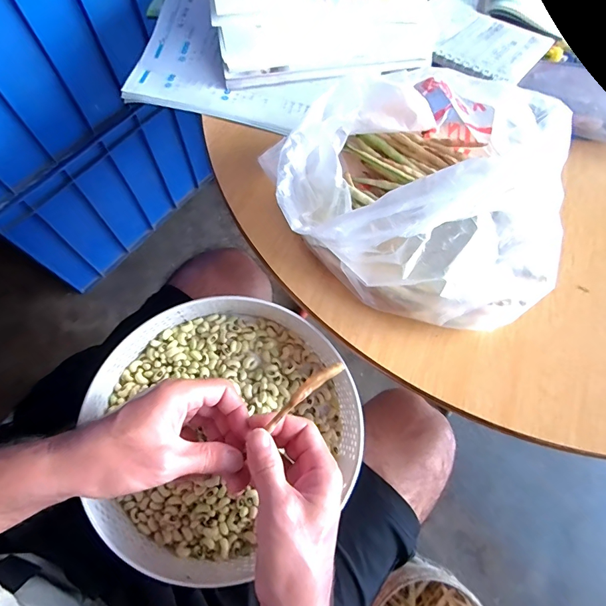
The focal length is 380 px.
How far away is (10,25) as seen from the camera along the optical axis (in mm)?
510

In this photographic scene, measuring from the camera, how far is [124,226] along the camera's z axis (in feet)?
2.907

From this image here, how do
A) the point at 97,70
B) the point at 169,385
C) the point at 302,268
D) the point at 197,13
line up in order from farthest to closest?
the point at 97,70 > the point at 197,13 > the point at 302,268 > the point at 169,385

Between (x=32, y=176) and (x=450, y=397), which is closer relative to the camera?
(x=450, y=397)

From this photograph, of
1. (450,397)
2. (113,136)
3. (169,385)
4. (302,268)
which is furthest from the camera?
(113,136)

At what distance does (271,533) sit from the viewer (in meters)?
0.240

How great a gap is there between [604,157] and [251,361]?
19.19 inches

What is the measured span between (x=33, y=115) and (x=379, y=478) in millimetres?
725

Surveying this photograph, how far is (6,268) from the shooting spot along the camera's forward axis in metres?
0.919

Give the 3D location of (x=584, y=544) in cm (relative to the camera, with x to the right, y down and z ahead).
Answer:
(57.8, 49.6, 77.2)

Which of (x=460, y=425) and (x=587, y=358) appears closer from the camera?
(x=587, y=358)

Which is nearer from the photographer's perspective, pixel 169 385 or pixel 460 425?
pixel 169 385

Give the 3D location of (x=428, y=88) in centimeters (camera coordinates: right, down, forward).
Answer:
(13.4, -22.9, 40.1)

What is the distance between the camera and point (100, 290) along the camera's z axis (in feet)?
3.049

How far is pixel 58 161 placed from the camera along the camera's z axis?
64.9cm

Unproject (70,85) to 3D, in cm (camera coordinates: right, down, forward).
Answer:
(-37.8, -35.4, 61.2)

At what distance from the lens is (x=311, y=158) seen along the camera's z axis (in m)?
0.348

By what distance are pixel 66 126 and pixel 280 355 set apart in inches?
22.59

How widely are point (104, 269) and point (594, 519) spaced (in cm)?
122.8

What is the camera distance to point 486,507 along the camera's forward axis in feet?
2.511

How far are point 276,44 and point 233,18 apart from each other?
5.7cm

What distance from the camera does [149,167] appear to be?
0.850m

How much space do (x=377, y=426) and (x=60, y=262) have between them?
76.5cm
